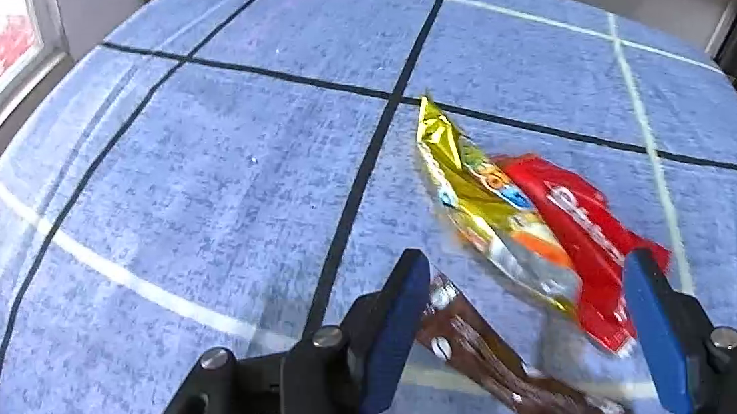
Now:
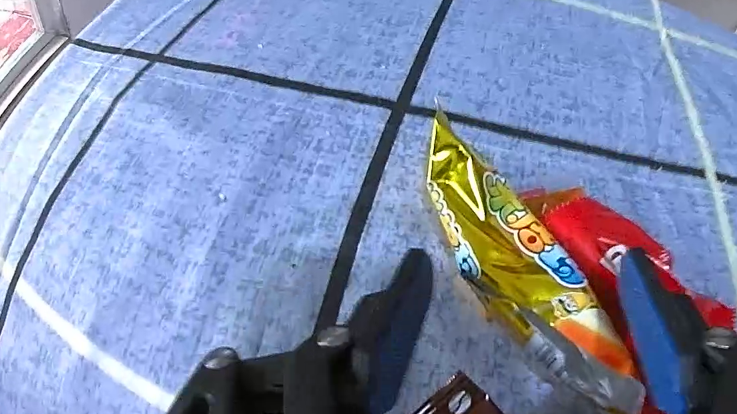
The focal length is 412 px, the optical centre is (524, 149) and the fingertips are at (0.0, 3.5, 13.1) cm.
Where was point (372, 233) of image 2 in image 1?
[375, 185]
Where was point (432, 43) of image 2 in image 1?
[420, 51]
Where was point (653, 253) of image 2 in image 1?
[597, 202]
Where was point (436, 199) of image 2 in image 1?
[424, 154]
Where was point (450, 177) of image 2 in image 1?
[434, 138]
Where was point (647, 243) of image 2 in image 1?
[591, 195]
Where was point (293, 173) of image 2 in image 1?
[311, 143]
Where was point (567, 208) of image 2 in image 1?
[524, 164]
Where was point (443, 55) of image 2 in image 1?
[429, 60]
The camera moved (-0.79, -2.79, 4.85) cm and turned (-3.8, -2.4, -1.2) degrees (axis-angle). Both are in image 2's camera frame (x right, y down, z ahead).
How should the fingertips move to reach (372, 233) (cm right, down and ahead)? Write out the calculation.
Same point in image 1: (375, 185)
Lens distortion: small
With the camera's turn undone = (375, 185) rotated by (3.8, 2.4, 1.2) degrees = (394, 154)
Parallax in y = 154 − 233 = -79 px
Pixels from centre = 154 − 149 = 5 px
Depth = (focal length × move down − pixels from centre × move ahead) ÷ parallax = (412 × (-2.79) − 5 × 4.85) ÷ (-79) = (-1149.48 − 24.25) ÷ (-79) = -1173.73 ÷ (-79) = 14.9 cm
Right of the camera ≈ -5.8 cm
Down from the camera ≈ 3.2 cm
Offset = (right, down, depth) − fingertips = (-5.8, 3.2, 14.9) − (0.0, 3.5, 13.1) = (-5.8, -0.3, 1.8) cm
If I closed now, would that point be between the fingertips? no
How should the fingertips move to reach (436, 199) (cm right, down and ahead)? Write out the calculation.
Same point in image 1: (424, 154)
Lens distortion: small
With the camera's turn undone = (424, 154) rotated by (3.8, 2.4, 1.2) degrees = (442, 125)
Parallax in y = 125 − 199 = -74 px
Pixels from centre = 125 − 149 = -24 px
Depth = (focal length × move down − pixels from centre × move ahead) ÷ parallax = (412 × (-2.79) − (-24) × 4.85) ÷ (-74) = (-1149.48 − (-116.4)) ÷ (-74) = -1033.08 ÷ (-74) = 14.0 cm
Right of the camera = (x − centre x) × depth ÷ focal length = (436 − 524) × 14.0 ÷ 412 = -3.0 cm
Down from the camera = (y − centre y) × depth ÷ focal length = (199 − 149) × 14.0 ÷ 412 = 1.7 cm
Offset = (right, down, depth) − fingertips = (-3.0, 1.7, 14.0) − (0.0, 3.5, 13.1) = (-3.0, -1.8, 0.9) cm
If I closed now, would that point be between the fingertips? maybe
